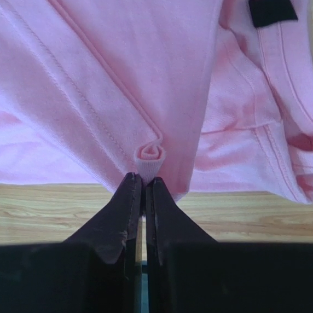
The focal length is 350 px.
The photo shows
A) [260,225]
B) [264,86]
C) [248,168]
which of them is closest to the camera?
[264,86]

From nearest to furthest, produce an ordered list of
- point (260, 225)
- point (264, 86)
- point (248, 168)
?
point (264, 86), point (248, 168), point (260, 225)

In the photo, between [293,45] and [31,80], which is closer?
[293,45]

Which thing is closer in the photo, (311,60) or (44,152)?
(311,60)

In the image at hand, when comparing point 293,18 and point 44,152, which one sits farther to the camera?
point 44,152

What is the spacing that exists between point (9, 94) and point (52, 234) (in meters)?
0.206

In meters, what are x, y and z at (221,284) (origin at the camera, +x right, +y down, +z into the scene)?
(0.006, 0.011, 0.032)

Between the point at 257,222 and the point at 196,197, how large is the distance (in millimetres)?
52

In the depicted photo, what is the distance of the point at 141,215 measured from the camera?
0.101 meters

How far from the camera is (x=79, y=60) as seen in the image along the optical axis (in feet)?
0.676

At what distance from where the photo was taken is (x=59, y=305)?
3.1 cm

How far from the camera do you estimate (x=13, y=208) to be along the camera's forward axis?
14.73 inches

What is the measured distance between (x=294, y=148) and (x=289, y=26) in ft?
0.230

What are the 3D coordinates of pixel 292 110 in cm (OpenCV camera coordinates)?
(7.4, -2.5, 19.5)

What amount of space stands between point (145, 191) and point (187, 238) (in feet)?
0.144

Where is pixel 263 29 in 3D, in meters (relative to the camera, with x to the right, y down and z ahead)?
(0.052, -0.061, 0.169)

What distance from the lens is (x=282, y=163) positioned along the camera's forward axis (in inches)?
8.13

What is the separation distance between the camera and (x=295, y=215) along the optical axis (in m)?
0.262

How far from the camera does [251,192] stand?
25.7 cm

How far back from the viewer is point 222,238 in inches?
12.14

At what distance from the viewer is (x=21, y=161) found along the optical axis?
29.9 cm

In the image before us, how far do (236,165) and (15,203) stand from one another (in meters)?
0.248

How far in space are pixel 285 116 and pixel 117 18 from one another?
4.20 inches
